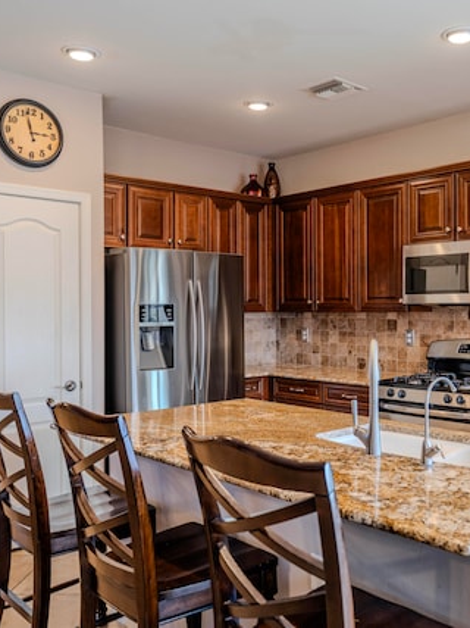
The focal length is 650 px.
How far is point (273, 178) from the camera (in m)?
5.43
